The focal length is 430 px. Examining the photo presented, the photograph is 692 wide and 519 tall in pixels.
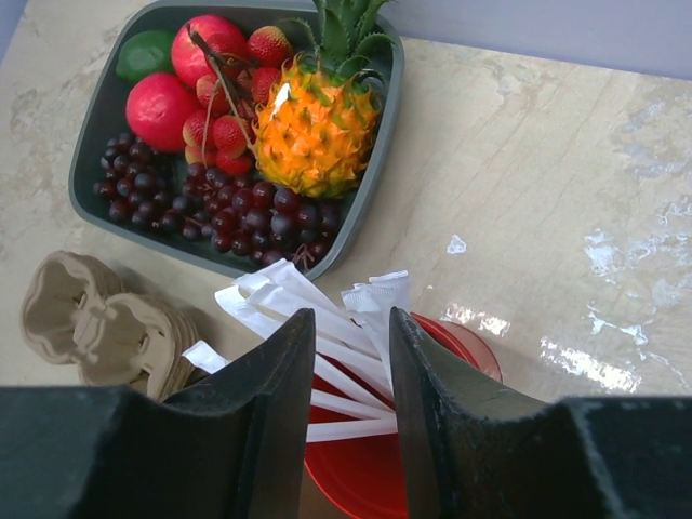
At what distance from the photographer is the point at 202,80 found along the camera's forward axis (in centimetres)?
40.3

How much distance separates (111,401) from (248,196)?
0.35m

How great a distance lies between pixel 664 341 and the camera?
304mm

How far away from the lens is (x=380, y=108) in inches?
13.76

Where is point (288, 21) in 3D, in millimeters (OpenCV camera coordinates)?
(-62, -230, 396)

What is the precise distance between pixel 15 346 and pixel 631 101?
2.408ft

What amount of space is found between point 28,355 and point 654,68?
0.73m

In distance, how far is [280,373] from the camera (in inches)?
3.47

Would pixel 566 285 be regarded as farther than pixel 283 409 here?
Yes

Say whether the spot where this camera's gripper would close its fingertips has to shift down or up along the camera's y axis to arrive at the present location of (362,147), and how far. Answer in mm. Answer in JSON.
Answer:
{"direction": "up", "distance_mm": 115}

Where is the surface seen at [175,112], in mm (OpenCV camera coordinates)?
(-180, -154, 425)

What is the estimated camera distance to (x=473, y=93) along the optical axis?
383mm

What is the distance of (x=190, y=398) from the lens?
7.3cm

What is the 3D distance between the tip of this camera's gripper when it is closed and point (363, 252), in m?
0.25

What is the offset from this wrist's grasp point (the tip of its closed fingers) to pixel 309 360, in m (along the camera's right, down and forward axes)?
(-0.012, 0.010, -0.023)

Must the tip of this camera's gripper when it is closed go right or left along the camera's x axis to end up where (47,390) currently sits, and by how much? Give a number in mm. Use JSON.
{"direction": "left", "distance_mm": 24}

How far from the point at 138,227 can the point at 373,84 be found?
27.8cm

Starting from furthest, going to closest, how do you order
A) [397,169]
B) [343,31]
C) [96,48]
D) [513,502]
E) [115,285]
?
1. [96,48]
2. [115,285]
3. [397,169]
4. [343,31]
5. [513,502]

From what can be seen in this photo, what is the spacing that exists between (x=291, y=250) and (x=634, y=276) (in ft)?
0.91

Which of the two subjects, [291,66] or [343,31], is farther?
[291,66]

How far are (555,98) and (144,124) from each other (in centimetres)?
39.0

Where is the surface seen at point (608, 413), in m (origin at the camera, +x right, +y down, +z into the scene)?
(0.020, 0.011, 0.033)

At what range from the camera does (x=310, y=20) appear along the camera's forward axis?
38.5 centimetres

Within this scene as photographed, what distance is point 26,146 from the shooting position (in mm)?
604

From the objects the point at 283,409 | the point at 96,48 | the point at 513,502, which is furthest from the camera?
the point at 96,48

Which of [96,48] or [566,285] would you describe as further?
[96,48]

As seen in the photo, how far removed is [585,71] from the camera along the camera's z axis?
0.35 metres
